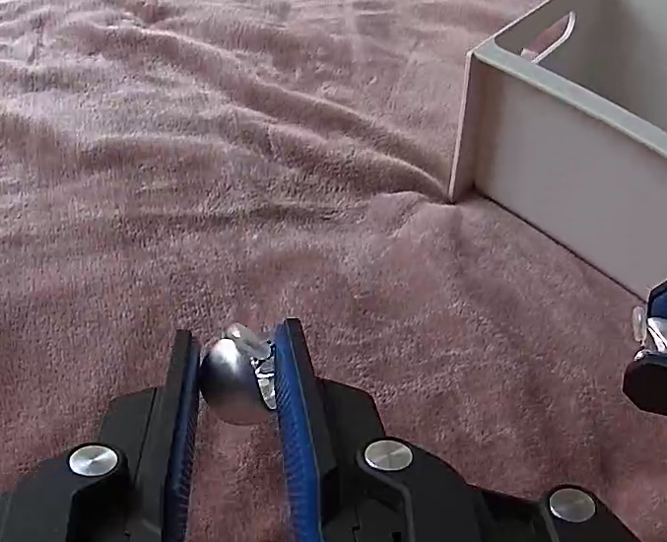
depth from camera for the pink bedspread seen at (43, 144)
(Unit: inches)
12.2in.
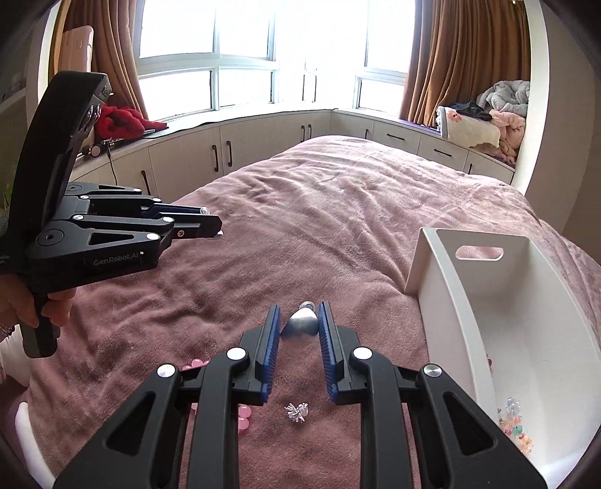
depth from camera for the small spiky silver ornament seen at (297, 412)
(Unit: inches)
6.5in.
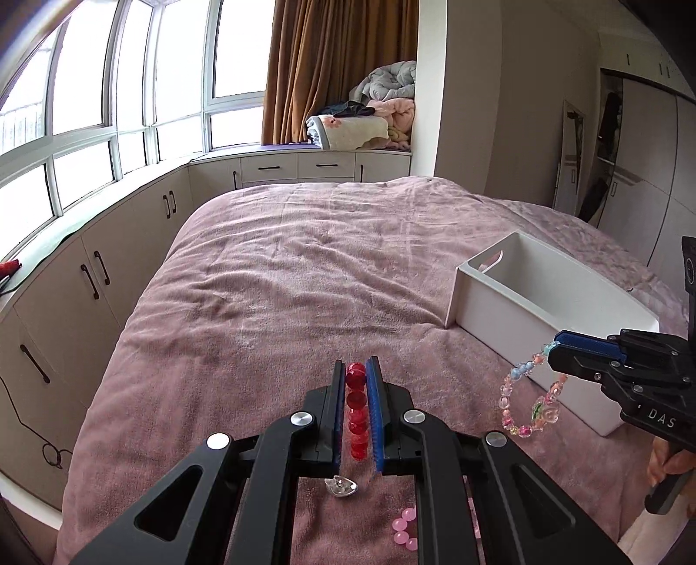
depth from camera for the pink blanket seen at (305, 283)
(Unit: inches)
15.3in.
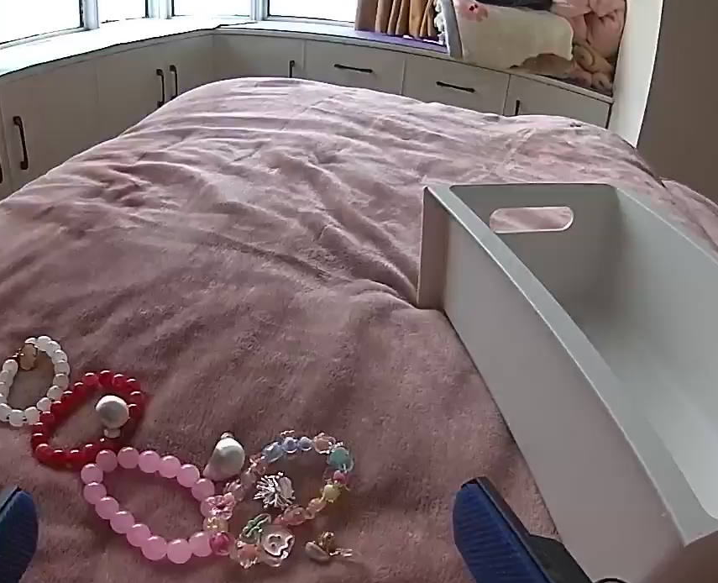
depth from camera for pixel (646, 258)
(Unit: inches)
14.3in.
